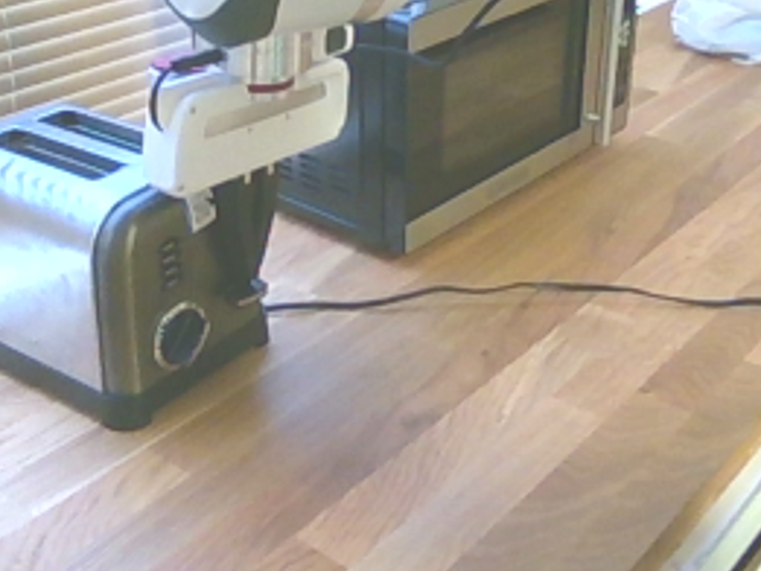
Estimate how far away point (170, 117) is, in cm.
81.0
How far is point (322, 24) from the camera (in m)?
0.75
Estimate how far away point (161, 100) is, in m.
0.81
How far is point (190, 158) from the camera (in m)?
0.83
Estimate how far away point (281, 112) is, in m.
0.90
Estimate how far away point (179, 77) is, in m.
0.82
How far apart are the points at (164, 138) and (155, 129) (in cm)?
1.0
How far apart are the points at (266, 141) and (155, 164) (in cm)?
9.9
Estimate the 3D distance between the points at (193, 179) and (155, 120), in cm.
5.2
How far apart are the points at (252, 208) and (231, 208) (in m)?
0.02
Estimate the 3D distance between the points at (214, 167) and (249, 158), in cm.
3.8
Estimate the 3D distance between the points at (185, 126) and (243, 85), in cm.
6.1
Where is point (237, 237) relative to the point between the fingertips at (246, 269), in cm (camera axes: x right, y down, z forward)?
-0.4, -2.6, -2.3
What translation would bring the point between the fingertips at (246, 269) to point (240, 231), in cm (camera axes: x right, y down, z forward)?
-0.1, -3.0, -2.9
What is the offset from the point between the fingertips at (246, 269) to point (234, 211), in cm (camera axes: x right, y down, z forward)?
-0.5, -4.6, -3.6
